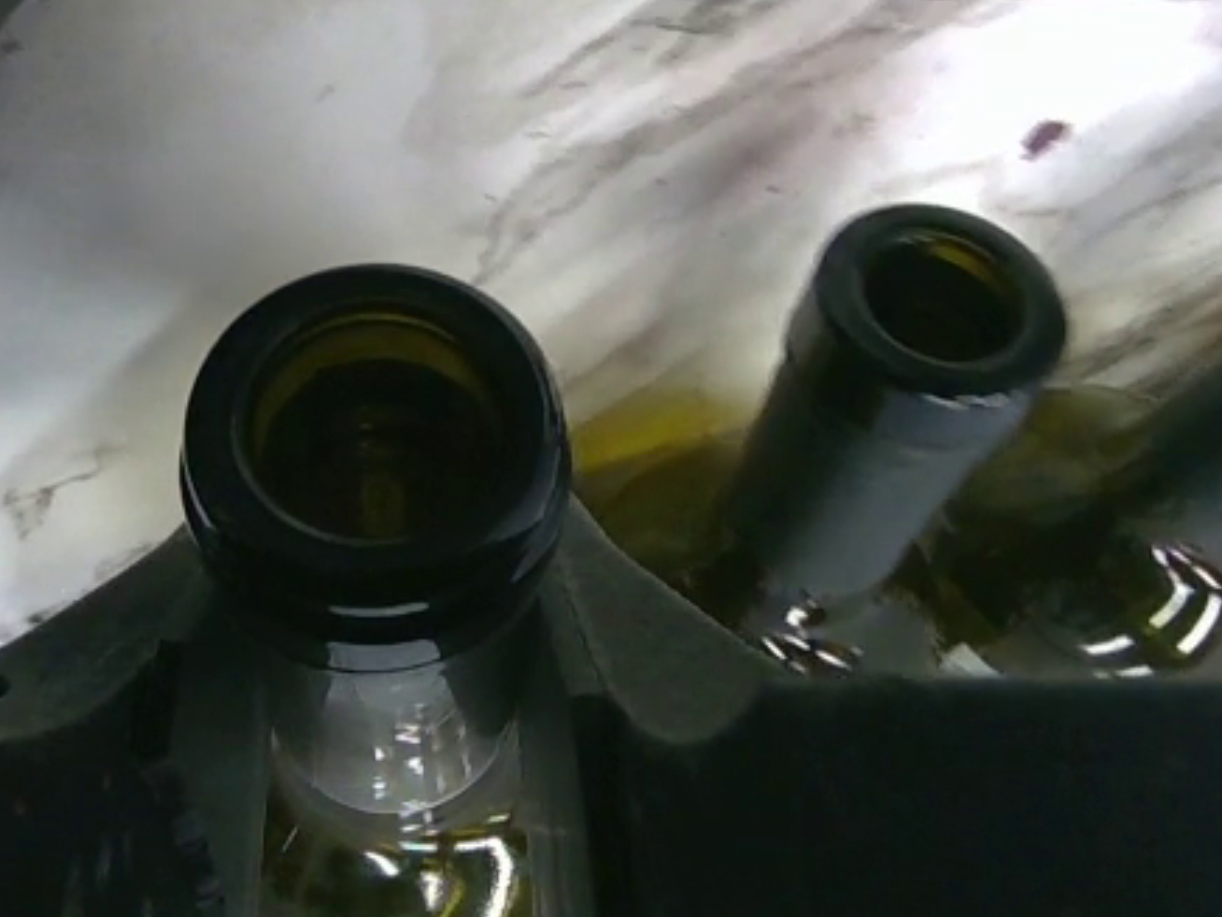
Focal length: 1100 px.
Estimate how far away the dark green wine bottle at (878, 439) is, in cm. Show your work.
Actual size ≈ 2.6 cm
Opposite edges: (769, 394), (965, 476)
Size in pixels = √((965 - 769)² + (476 - 394)²) = 212 px
Depth = focal length · actual size / size in pixels = 1100 · 2.6 / 212 = 13.5 cm
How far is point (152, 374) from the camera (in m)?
0.166
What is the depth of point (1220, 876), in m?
0.030
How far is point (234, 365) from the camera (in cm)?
9.7
